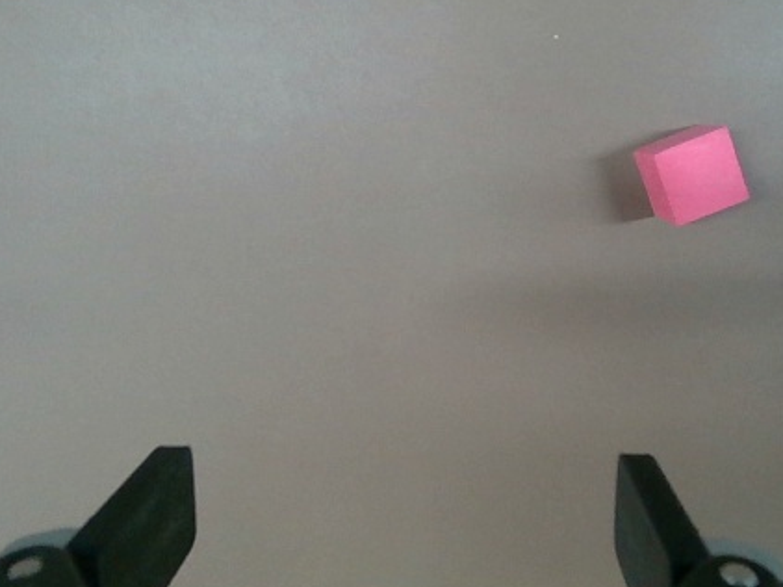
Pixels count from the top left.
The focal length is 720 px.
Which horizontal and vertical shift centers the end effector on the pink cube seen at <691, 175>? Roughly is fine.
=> Right 192 mm, up 63 mm
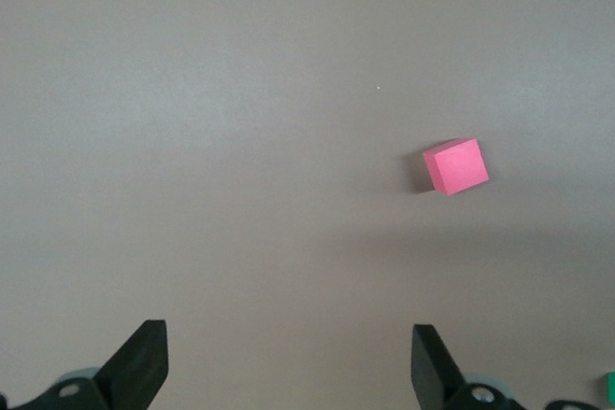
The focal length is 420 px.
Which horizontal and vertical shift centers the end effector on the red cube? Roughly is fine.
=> Right 195 mm, up 60 mm
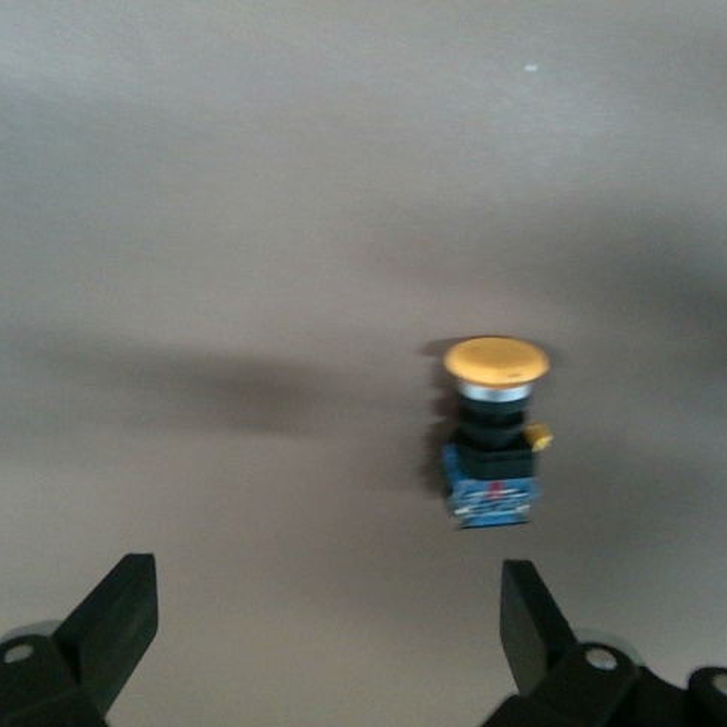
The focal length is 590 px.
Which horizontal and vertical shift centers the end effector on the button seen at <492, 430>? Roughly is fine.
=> Right 61 mm, up 31 mm
